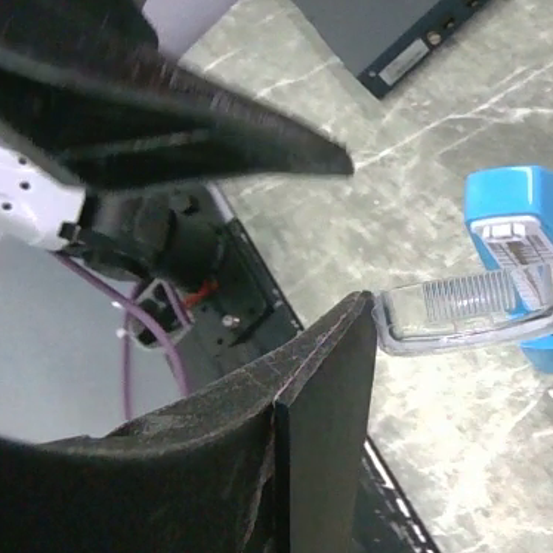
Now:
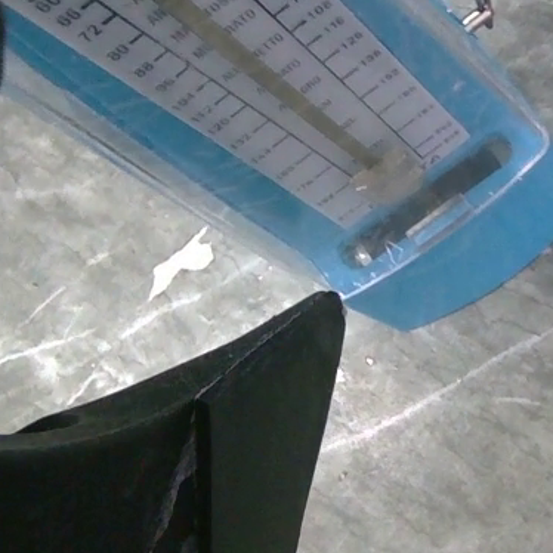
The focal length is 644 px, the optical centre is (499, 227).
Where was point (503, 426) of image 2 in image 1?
out of view
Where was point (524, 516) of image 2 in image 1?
out of view
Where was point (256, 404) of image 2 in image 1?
on the gripper
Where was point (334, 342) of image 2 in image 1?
on the gripper
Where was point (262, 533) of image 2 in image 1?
on the gripper
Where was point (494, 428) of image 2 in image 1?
out of view
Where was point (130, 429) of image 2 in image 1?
on the gripper
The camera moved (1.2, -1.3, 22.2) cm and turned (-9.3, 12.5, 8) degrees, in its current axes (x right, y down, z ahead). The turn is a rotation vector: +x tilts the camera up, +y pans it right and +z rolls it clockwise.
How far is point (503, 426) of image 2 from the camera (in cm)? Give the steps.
Same point in image 1: out of view, so can't triangulate
Estimated depth ~ 23.4 cm
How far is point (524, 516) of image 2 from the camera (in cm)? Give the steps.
Same point in image 1: out of view, so can't triangulate
Estimated depth ~ 22.8 cm
